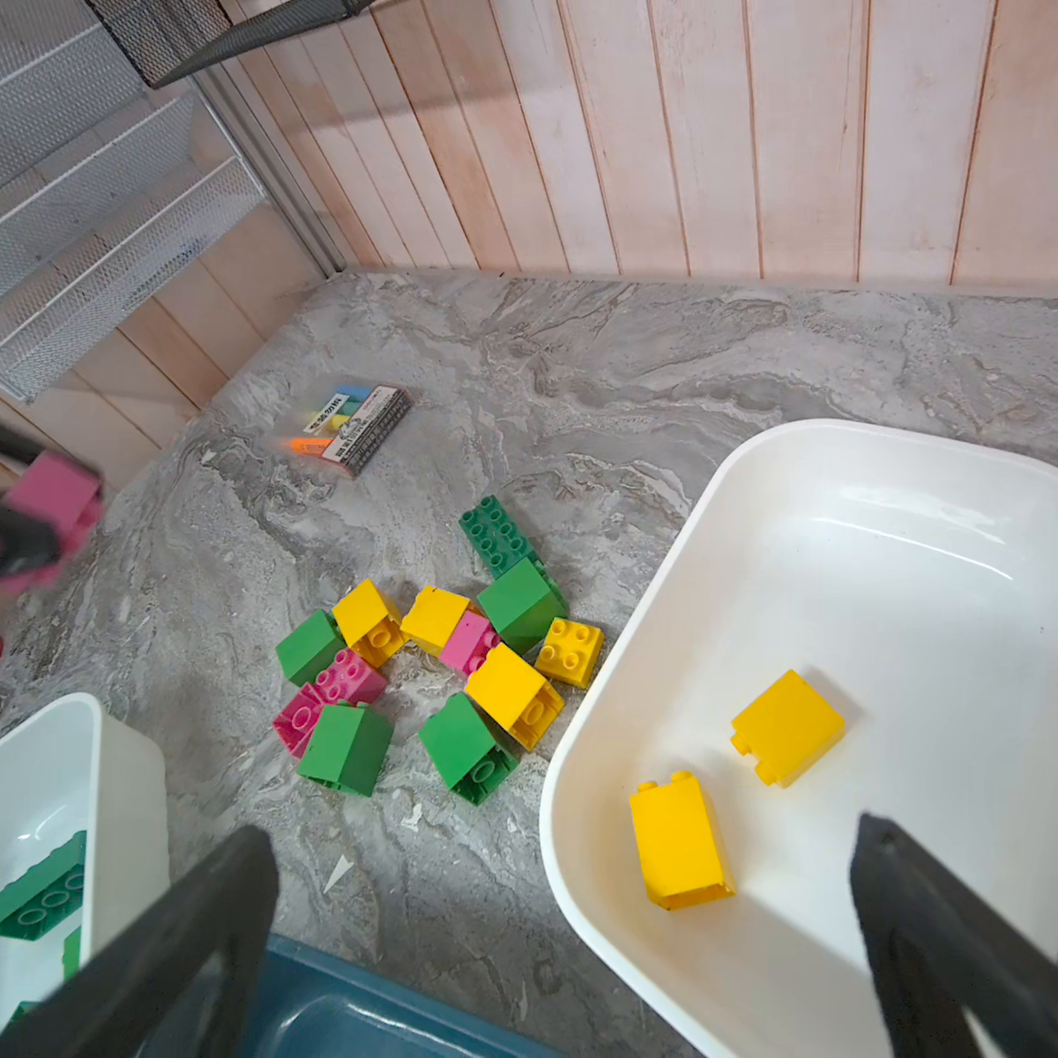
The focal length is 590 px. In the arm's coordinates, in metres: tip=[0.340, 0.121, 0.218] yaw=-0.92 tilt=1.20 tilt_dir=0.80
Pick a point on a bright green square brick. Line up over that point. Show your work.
Bright green square brick: at (342, 762)
Spot straight below the gripper: (723, 972)
Gap right in the picture ≈ -0.188 m
Gap up in the picture ≈ 0.094 m
Picture right, in the arm's axes = (cos(yaw), sin(yaw)) = (cos(-0.92), sin(-0.92)) = (0.606, -0.796)
Picture up, in the arm's axes = (-sin(yaw), cos(yaw)) = (0.796, 0.606)
Move = gap right × picture right + gap up × picture up = -0.188 × (0.606, -0.796) + 0.094 × (0.796, 0.606) = (-0.039, 0.207) m
Goal = tip + move = (0.340, 0.121) + (-0.039, 0.207) = (0.301, 0.328) m
Length of the move = √((-0.039)² + 0.207²) = 0.211 m
Lined up already (within 0.02 m)? 0.211 ≥ 0.02, so no
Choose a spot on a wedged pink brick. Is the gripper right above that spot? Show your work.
Wedged pink brick: at (471, 641)
Spot straight below the gripper: (723, 972)
Gap right in the picture ≈ -0.114 m
Gap up in the picture ≈ 0.149 m
Picture right, in the arm's axes = (cos(yaw), sin(yaw)) = (cos(-0.92), sin(-0.92)) = (0.606, -0.796)
Picture up, in the arm's axes = (-sin(yaw), cos(yaw)) = (0.796, 0.606)
Move = gap right × picture right + gap up × picture up = -0.114 × (0.606, -0.796) + 0.149 × (0.796, 0.606) = (0.050, 0.181) m
Goal = tip + move = (0.340, 0.121) + (0.050, 0.181) = (0.390, 0.302) m
Length of the move = √(0.050² + 0.181²) = 0.188 m
Lined up (within 0.02 m)? 0.188 ≥ 0.02, so no
